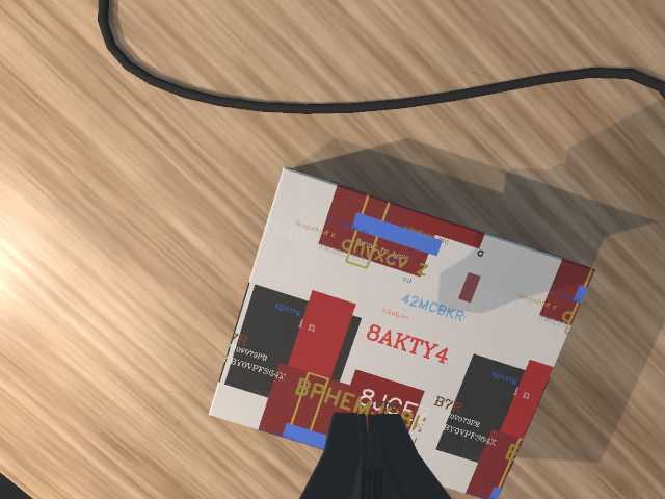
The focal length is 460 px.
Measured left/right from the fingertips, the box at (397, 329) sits 0.018 m to the right.
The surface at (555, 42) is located 0.200 m from the end effector's fingertips.
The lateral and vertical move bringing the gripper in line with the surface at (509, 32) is 0.073 m to the right and 0.138 m up.
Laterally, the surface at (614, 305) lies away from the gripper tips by 0.135 m to the right.
